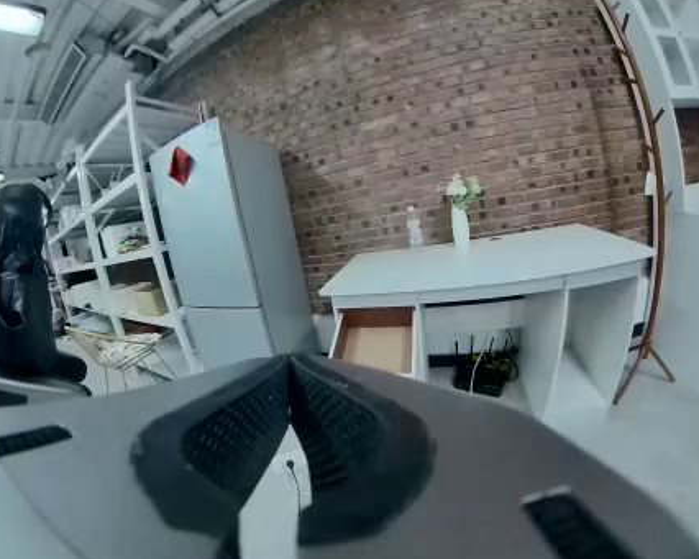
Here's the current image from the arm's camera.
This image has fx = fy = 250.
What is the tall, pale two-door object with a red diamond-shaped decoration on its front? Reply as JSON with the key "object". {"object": "refrigerator"}
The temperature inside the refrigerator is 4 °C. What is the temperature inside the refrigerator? The temperature inside the refrigerator is 4 °C.
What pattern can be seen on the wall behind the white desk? Brick pattern with scattered darker bricks
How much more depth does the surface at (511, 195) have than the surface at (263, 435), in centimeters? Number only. 107.3
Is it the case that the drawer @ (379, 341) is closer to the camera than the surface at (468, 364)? Yes
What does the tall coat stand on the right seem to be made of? It seems to be made of brown wood.
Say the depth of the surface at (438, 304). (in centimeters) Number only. 134.3
